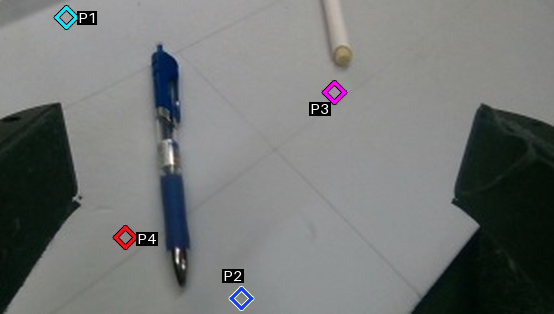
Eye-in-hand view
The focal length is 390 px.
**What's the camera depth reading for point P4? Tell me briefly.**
Approximately 17.8 cm.

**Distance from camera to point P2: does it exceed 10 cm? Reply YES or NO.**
YES

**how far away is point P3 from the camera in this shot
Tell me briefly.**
25.8 cm.

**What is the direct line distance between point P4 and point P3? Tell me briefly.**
Around 15.6 cm, point to point.

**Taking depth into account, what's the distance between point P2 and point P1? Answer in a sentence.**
That's roughly 20.8 cm.

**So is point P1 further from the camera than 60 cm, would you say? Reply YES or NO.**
NO

